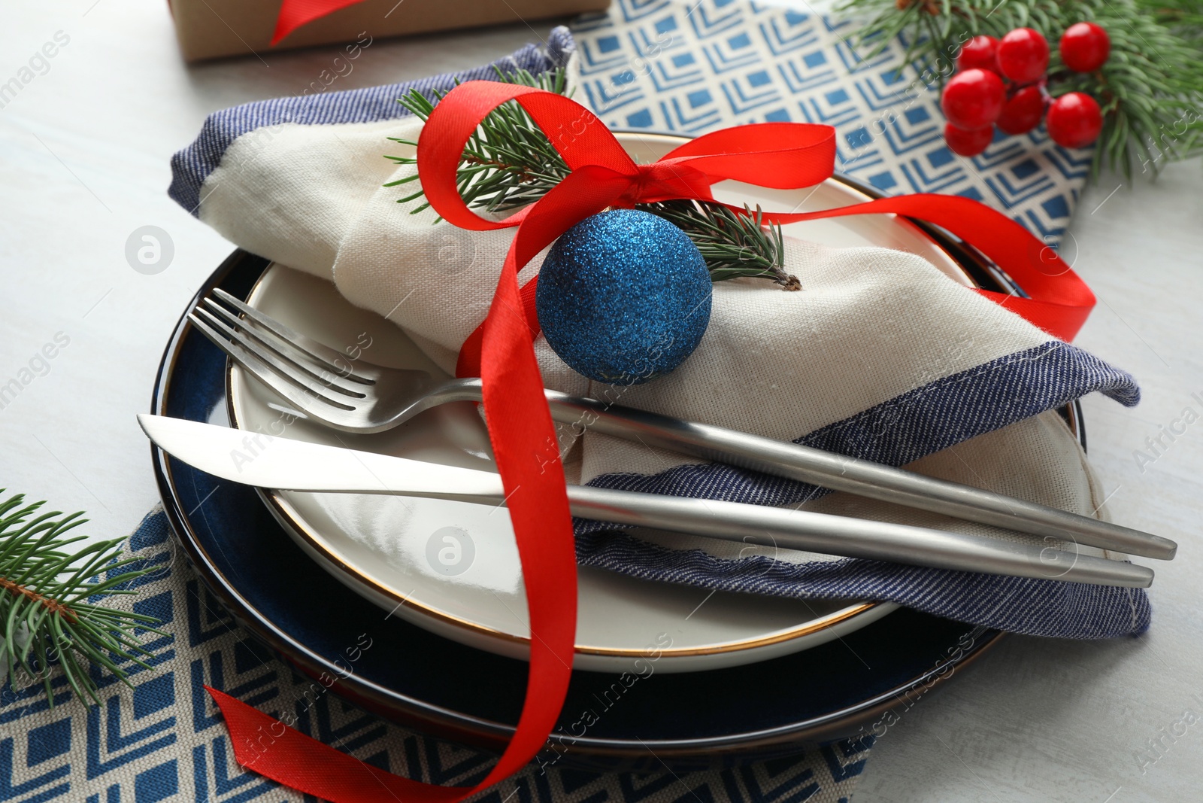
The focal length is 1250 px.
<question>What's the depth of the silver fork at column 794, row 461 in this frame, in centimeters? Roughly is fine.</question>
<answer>28</answer>
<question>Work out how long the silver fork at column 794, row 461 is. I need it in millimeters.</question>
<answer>234</answer>
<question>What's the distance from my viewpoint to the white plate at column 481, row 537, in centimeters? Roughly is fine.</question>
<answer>28</answer>
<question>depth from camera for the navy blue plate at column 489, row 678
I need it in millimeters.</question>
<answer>259</answer>
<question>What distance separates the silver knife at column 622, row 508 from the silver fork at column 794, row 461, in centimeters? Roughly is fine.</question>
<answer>4</answer>
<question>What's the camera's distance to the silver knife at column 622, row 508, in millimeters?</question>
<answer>263</answer>
